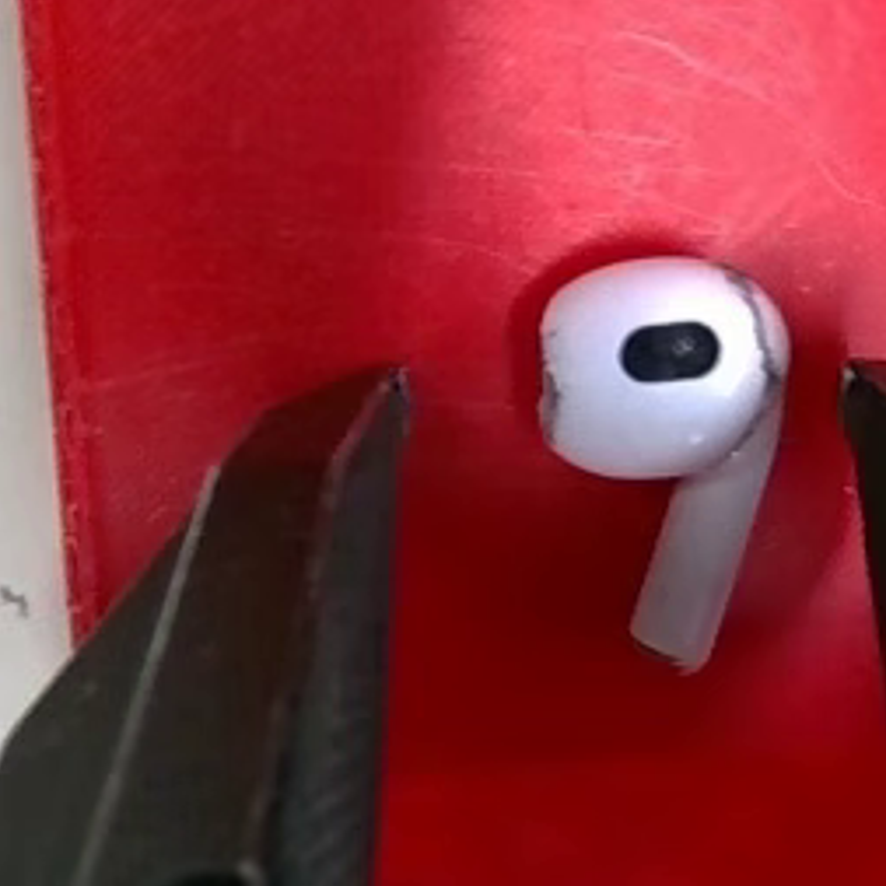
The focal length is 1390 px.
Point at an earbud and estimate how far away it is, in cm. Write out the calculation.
Pixel: (663, 348)
Edge pixels: (663, 260), (663, 656)
Apparent span = 656 - 260 = 396 px
True span ≈ 3.0 cm
Distance = focal length × true span / apparent span = 1390 × 3.0 / 396 = 10.5 cm
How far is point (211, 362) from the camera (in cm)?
10.1
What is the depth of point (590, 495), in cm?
10.6
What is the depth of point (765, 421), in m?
0.103
